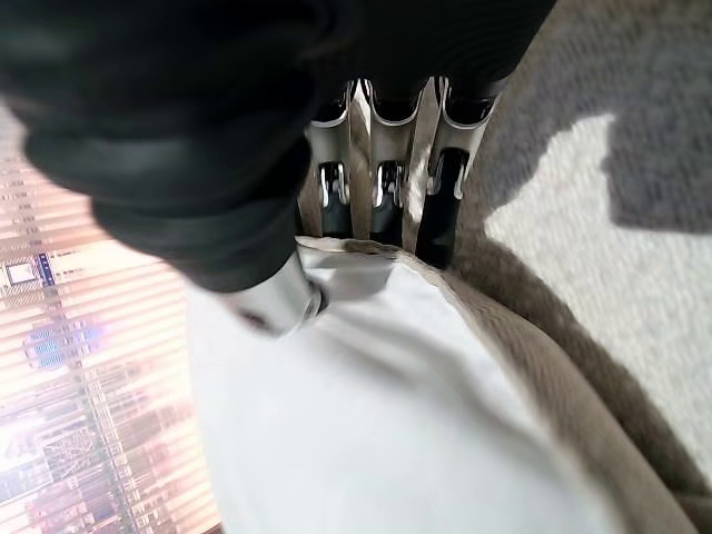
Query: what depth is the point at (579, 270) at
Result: About 0.13 meters.
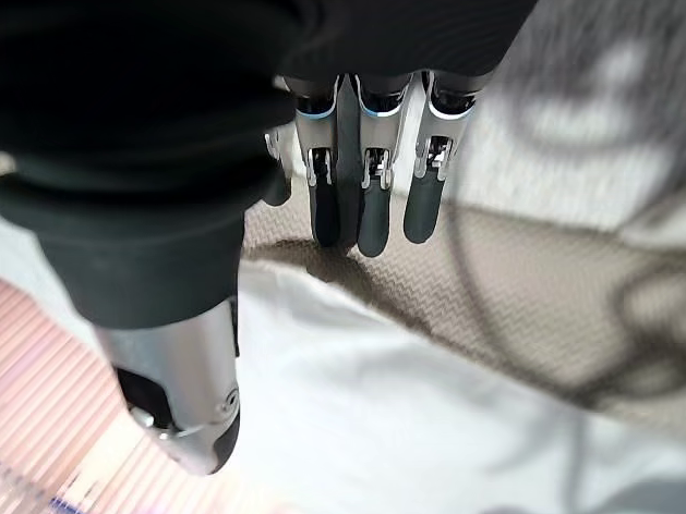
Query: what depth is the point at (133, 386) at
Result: About 0.07 meters.
